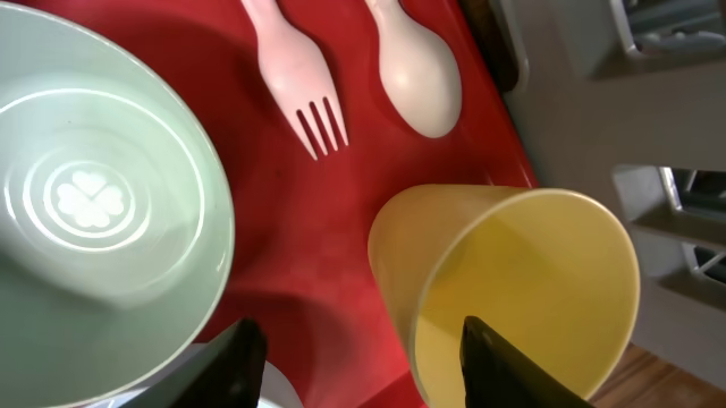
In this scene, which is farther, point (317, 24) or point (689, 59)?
point (317, 24)

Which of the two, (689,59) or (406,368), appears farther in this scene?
(406,368)

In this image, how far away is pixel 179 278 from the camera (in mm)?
151

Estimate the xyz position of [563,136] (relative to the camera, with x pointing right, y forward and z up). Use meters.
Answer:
(0.081, 0.148, 0.028)

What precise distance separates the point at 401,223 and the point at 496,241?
0.167ft

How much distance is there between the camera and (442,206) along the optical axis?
118mm

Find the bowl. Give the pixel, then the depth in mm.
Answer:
[103, 215], 146 mm

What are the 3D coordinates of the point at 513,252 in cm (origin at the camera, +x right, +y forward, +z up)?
(6.2, 15.2, -1.9)

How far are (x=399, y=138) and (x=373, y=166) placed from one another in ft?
0.06

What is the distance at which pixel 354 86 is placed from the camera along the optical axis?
160 millimetres

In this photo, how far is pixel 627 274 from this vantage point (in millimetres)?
114

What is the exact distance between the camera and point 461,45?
15.8cm

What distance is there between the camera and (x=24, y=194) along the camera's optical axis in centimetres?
13.8

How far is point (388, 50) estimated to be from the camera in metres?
0.15

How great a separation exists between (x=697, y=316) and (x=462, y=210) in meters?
0.12

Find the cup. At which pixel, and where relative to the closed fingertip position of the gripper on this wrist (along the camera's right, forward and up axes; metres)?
(511, 285), offset (0.061, 0.054, 0.001)

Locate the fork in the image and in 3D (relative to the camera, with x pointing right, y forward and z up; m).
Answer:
[297,68], at (-0.026, 0.147, 0.055)

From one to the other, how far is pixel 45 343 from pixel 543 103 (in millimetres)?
210

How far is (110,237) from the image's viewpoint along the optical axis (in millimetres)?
149

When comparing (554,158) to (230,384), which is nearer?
(230,384)
